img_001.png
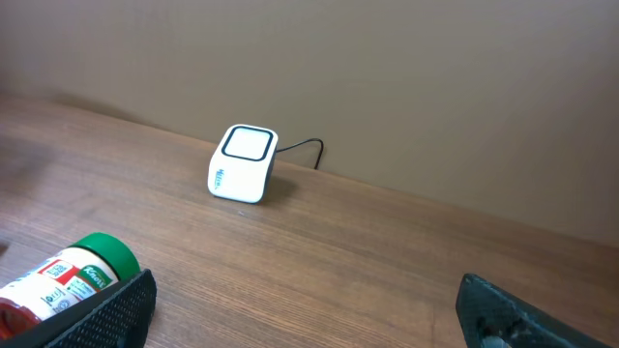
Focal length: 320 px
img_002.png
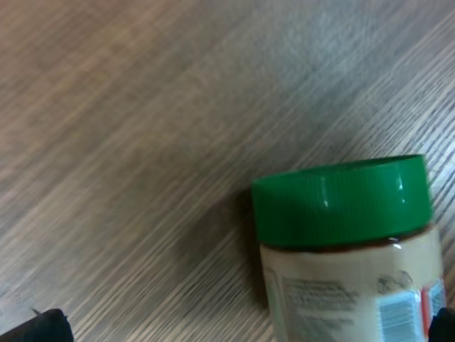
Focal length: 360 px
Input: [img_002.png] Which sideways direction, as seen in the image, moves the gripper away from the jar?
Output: left
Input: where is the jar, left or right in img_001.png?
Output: left
